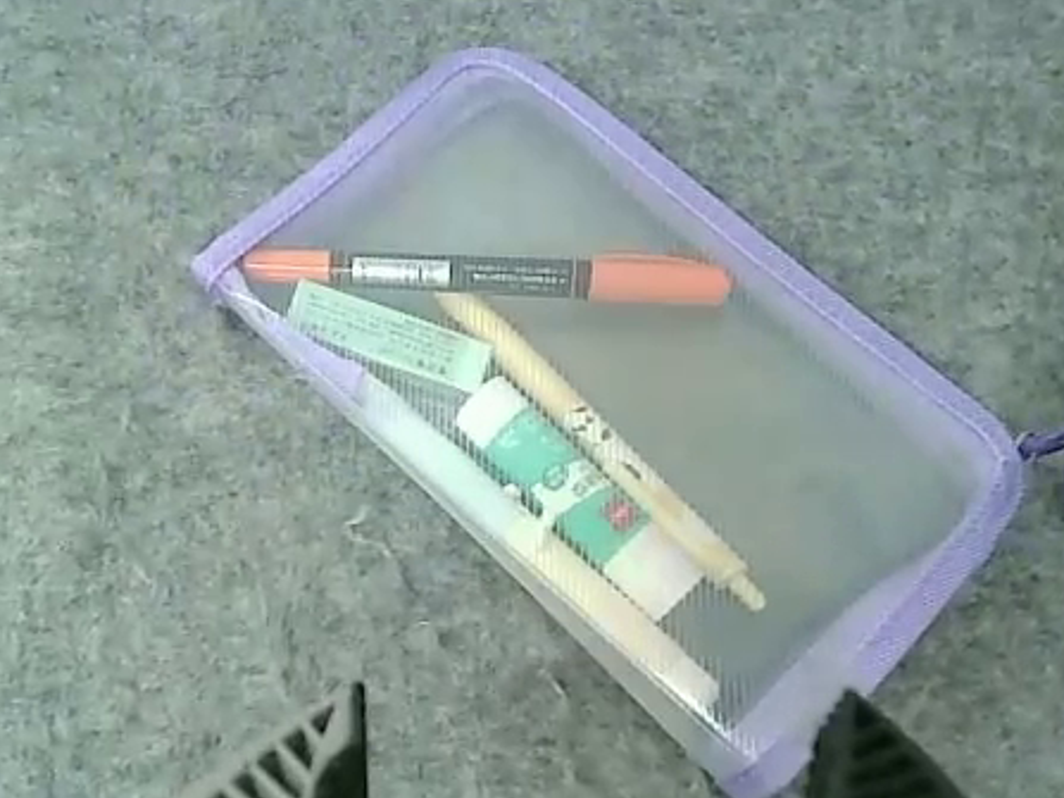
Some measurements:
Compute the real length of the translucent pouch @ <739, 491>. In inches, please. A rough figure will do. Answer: 9 inches.
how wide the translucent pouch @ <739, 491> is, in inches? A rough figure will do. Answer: 5 inches.
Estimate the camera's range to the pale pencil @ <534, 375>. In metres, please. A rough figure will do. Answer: 0.32 metres.
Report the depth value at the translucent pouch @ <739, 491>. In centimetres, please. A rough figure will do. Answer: 31 centimetres.
